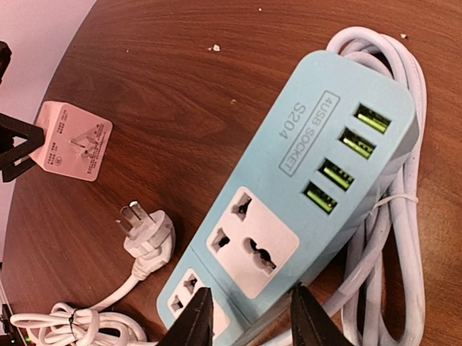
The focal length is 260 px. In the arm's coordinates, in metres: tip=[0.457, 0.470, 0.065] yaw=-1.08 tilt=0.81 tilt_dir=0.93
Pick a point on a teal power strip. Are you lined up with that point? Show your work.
Teal power strip: pixel (338, 134)
Spot straight below the gripper: (251, 299)
Offset right in the picture ~ 0.039 m
Offset up in the picture ~ 0.058 m
Picture right, in the arm's axes = (cos(yaw), sin(yaw)) = (cos(-1.08), sin(-1.08)) = (0.471, -0.882)
Picture up, in the arm's axes = (-sin(yaw), cos(yaw)) = (0.882, 0.471)
Move = offset right * picture right + offset up * picture up = 0.039 * (0.471, -0.882) + 0.058 * (0.882, 0.471) = (0.070, -0.007) m
Goal = tip + move = (0.457, 0.470) + (0.070, -0.007) = (0.527, 0.463) m
Distance to move = sqrt(0.070**2 + (-0.007)**2) = 0.070 m
Lined up (within 0.02 m)? 0.070 >= 0.02, so no
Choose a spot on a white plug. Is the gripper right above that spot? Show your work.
White plug: pixel (149, 241)
Spot straight below the gripper: (251, 299)
Offset right in the picture ~ -0.068 m
Offset up in the picture ~ 0.023 m
Picture right, in the arm's axes = (cos(yaw), sin(yaw)) = (cos(-1.08), sin(-1.08)) = (0.471, -0.882)
Picture up, in the arm's axes = (-sin(yaw), cos(yaw)) = (0.882, 0.471)
Move = offset right * picture right + offset up * picture up = -0.068 * (0.471, -0.882) + 0.023 * (0.882, 0.471) = (-0.012, 0.071) m
Goal = tip + move = (0.457, 0.470) + (-0.012, 0.071) = (0.445, 0.541) m
Distance to move = sqrt((-0.012)**2 + 0.071**2) = 0.072 m
Lined up (within 0.02 m)? 0.072 >= 0.02, so no
